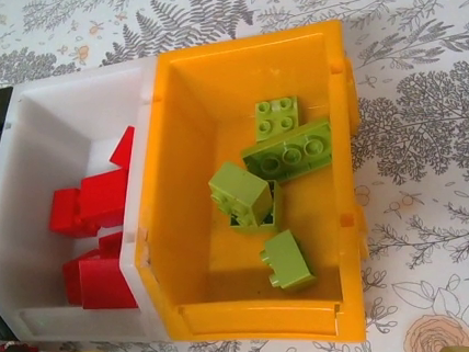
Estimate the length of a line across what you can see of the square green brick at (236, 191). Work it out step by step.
Real span ≈ 4.2 cm
Edge pixels: (215, 175), (268, 214)
Span in pixels = √((268 − 215)² + (214 − 175)²) = 66 px
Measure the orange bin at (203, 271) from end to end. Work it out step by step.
Real span ≈ 18.0 cm
Edge pixels: (250, 37), (250, 338)
Span in pixels = 338 − 37 = 301 px
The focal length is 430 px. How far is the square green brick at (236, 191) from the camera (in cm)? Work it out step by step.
Distance from the camera = focal length × real span ÷ span in pixels = 430 × 4.2 ÷ 66 = 27.4 cm
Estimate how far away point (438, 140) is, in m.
0.288
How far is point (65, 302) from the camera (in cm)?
32.5
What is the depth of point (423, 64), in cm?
30.8
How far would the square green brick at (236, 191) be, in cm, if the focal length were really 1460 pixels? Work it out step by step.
Distance from the camera = focal length × real span ÷ span in pixels = 1460 × 4.2 ÷ 66 = 92.9 cm
